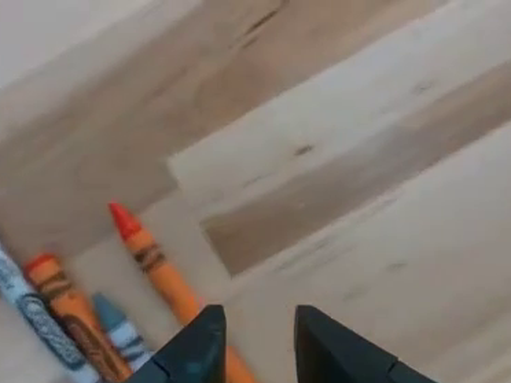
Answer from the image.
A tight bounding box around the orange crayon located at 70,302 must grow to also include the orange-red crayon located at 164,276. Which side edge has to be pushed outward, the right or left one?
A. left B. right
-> B. right
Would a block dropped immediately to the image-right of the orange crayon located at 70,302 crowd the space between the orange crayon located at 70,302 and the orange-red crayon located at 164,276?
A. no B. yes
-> B. yes
